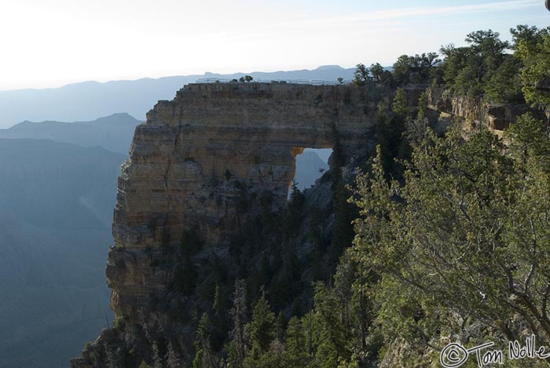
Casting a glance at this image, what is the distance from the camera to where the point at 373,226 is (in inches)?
508

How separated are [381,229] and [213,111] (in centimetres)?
4300

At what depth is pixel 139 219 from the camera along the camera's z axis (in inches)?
2149

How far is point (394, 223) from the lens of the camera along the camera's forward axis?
13375 mm

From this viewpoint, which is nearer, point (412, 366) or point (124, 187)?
point (412, 366)

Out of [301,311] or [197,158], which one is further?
[197,158]

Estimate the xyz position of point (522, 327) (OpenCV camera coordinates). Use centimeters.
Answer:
(536, 311, 1187)

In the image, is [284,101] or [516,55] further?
[284,101]

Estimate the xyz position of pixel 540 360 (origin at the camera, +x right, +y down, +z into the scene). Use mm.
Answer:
(4918, 3279, 10188)

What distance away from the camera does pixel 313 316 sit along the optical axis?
2889 centimetres

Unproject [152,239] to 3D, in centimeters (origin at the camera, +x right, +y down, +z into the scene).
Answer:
(-1210, 549, 5406)

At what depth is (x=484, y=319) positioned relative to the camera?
10852 millimetres

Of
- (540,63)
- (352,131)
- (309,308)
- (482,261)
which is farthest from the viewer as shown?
(352,131)

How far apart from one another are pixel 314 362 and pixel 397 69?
35072mm

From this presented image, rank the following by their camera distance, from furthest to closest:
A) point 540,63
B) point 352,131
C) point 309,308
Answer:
point 352,131, point 309,308, point 540,63

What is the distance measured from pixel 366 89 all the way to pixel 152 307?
95.5 feet

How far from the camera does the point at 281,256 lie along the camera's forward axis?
4472 cm

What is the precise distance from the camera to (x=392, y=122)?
4644 centimetres

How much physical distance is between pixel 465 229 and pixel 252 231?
132 feet

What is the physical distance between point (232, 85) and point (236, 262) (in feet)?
56.4

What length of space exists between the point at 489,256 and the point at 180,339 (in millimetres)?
39757

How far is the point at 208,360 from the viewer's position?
3256 cm

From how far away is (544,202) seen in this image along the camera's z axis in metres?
11.3
